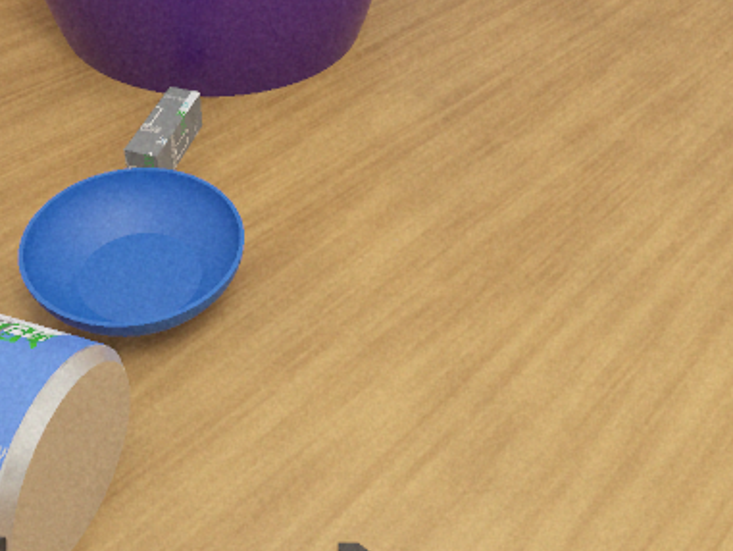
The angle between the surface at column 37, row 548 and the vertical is 0°.
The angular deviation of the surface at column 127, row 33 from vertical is 8°.
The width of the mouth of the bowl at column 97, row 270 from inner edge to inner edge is 8.9 cm.
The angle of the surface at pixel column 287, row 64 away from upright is 14°.
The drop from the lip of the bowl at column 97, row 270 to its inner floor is 2.3 cm.
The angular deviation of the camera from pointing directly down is 42°.
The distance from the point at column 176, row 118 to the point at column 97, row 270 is 9.4 cm.
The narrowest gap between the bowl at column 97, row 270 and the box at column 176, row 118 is 1.5 cm.
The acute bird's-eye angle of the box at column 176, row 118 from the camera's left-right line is 78°.
